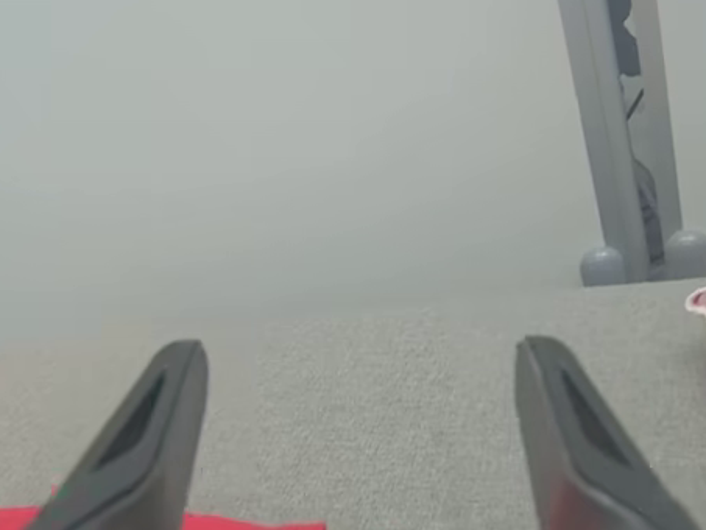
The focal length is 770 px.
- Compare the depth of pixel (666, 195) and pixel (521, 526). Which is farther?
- Pixel (666, 195)
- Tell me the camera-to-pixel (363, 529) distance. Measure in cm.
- 29.8 centimetres
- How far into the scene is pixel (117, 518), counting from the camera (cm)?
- 8.2 centimetres
